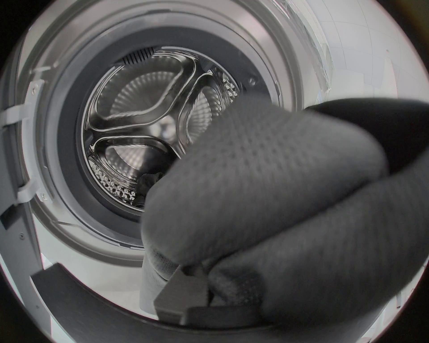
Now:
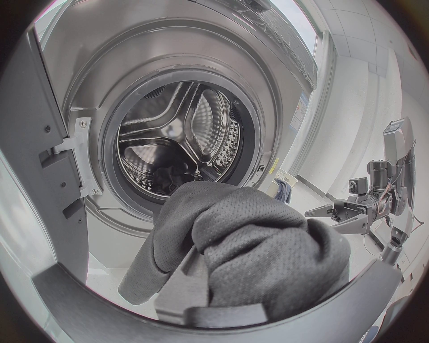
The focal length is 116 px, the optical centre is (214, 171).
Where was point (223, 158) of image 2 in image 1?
hidden
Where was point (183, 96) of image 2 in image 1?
[179, 91]
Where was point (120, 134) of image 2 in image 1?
[101, 128]
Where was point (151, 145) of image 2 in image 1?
[139, 146]
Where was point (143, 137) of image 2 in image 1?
[129, 135]
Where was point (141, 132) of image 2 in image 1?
[128, 128]
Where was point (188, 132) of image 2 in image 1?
[183, 134]
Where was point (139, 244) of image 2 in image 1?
[112, 271]
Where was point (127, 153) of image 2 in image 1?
[111, 155]
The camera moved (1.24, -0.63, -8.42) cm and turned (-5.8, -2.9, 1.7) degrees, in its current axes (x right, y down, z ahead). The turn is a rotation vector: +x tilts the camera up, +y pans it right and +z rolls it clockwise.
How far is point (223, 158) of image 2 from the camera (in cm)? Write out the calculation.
Match in image 1: hidden, so can't triangulate
Depth by eye ≈ 54.9 cm
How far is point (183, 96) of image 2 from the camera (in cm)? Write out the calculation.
Match in image 1: (179, 91)
Lens distortion: too large to triangulate
Depth by eye ≈ 37.4 cm
